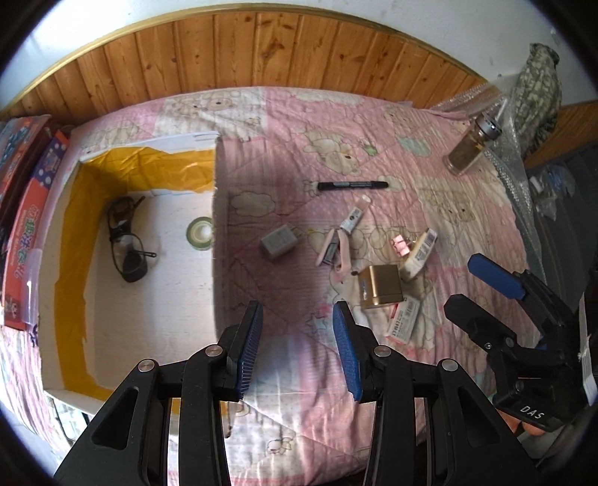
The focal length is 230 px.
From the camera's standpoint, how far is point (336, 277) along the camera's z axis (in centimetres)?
31.4

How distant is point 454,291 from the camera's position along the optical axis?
13.14 inches

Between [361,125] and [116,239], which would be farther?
[361,125]

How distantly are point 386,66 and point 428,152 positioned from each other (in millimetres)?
263

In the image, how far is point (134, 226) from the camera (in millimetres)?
292

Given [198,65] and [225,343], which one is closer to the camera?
[225,343]

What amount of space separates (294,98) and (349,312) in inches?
20.73

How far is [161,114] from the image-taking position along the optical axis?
390 mm

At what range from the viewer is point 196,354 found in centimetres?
7.2

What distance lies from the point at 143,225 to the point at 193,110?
29.2 cm

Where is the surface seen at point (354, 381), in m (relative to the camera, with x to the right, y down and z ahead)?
(0.021, 0.047, 0.069)

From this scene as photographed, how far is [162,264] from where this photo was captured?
281mm

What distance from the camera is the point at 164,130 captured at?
1.230ft

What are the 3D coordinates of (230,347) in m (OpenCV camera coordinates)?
(-0.025, 0.038, 0.079)

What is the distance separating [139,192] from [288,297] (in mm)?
279

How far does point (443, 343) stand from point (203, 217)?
418 millimetres

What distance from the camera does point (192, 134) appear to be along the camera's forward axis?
8.94 inches

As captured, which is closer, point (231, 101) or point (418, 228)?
point (418, 228)

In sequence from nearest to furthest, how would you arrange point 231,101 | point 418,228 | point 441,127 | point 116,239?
point 116,239
point 418,228
point 231,101
point 441,127

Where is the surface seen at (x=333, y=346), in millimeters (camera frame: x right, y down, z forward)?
(49, 127, 275)

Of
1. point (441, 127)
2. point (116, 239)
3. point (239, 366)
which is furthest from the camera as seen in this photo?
point (441, 127)

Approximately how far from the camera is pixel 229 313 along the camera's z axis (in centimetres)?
27.2

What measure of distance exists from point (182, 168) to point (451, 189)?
0.538 metres
